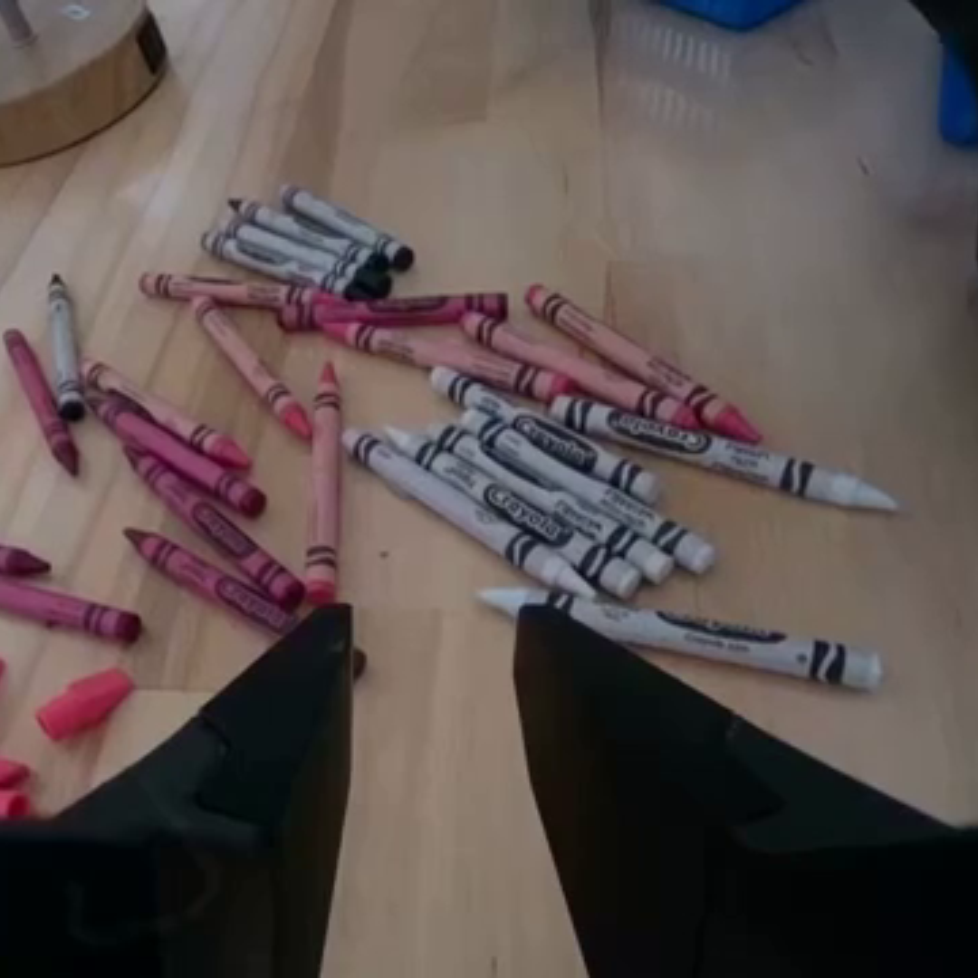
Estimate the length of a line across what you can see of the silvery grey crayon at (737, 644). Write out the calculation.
True size ≈ 9.3 cm
Endpoints: (479, 593), (881, 673)
Apparent size = √((881 − 479)² + (673 − 593)²) = 410 px
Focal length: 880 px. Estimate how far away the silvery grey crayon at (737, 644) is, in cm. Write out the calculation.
Depth = focal length × true size / apparent size = 880 × 9.3 / 410 = 20.0 cm
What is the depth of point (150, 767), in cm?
6.5
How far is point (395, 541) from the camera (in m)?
0.251
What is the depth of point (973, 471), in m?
0.223
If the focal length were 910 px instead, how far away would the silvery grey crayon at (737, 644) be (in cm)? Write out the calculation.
Depth = focal length × true size / apparent size = 910 × 9.3 / 410 = 20.6 cm
